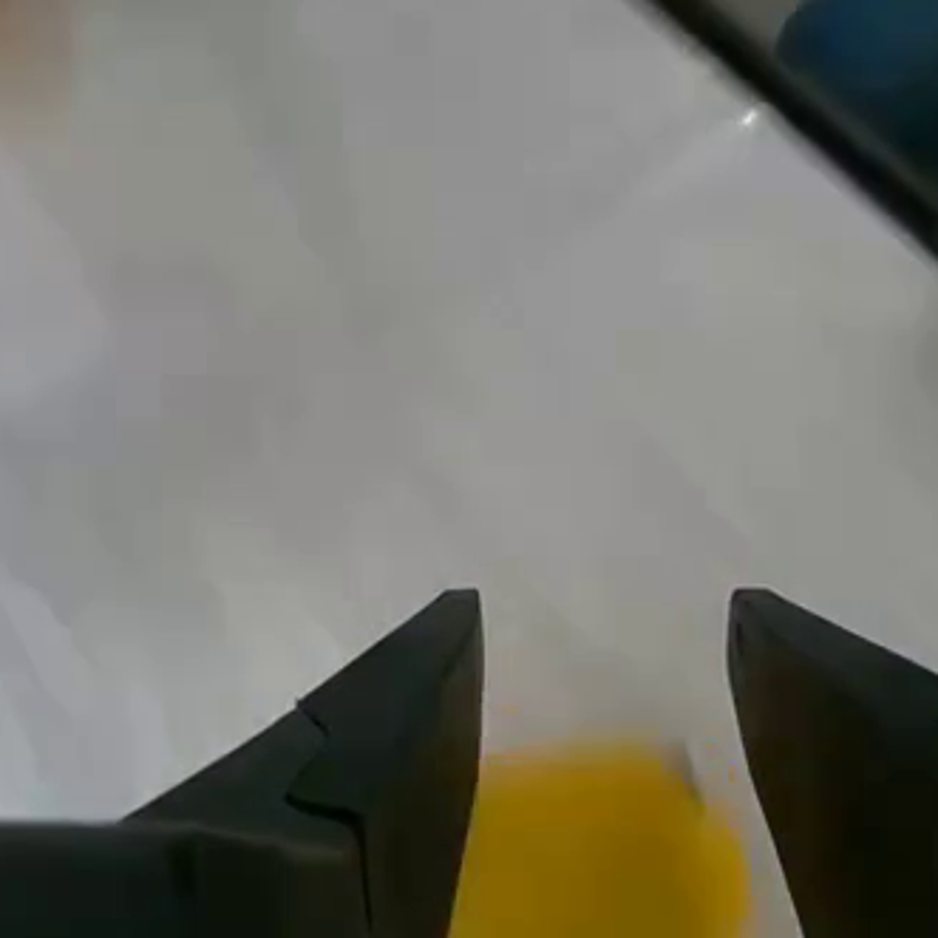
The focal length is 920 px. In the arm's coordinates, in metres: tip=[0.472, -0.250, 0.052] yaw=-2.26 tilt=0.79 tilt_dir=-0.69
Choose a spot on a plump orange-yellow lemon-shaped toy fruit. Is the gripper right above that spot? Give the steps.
Plump orange-yellow lemon-shaped toy fruit: pixel (602, 899)
Where the gripper would land: (594, 720)
Gap right in the image: about 0.000 m
Gap up in the image: about -0.027 m
Image right, in the arm's axes = (cos(yaw), sin(yaw)) = (cos(-2.26), sin(-2.26)) = (-0.636, -0.772)
Image up, in the arm's axes = (-sin(yaw), cos(yaw)) = (0.772, -0.636)
Move = gap right * image right + gap up * image up = 0.000 * (-0.636, -0.772) + (-0.027) * (0.772, -0.636) = (-0.021, 0.017) m
Target = tip + move = (0.472, -0.250) + (-0.021, 0.017) = (0.451, -0.233) m
Length of the move = sqrt((-0.021)^2 + 0.017^2) = 0.027 m
Lined up (within 0.02 m)? 0.027 >= 0.02, so no
